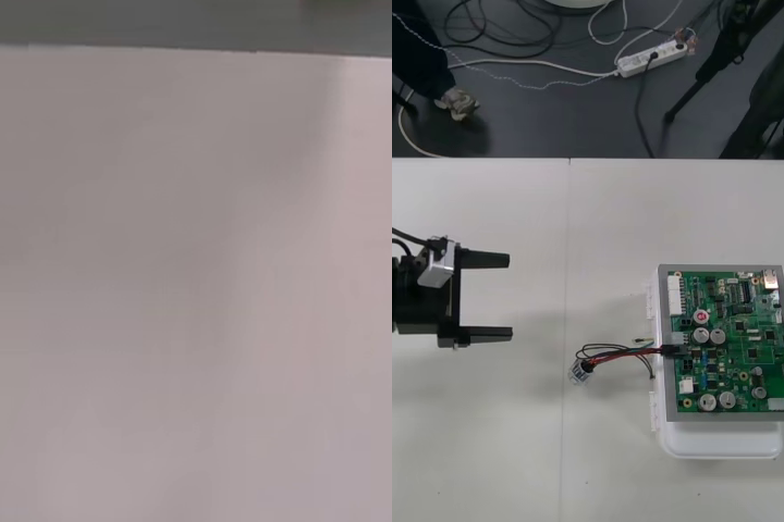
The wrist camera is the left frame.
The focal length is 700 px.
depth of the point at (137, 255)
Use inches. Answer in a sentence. The point at (137, 255) sits about 9.9 in away.
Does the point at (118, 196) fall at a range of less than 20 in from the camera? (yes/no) yes
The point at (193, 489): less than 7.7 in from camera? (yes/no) no
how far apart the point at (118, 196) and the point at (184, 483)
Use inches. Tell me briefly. Somewhere around 4.2 in.
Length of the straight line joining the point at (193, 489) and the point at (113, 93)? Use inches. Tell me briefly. Estimated: 5.7 in.
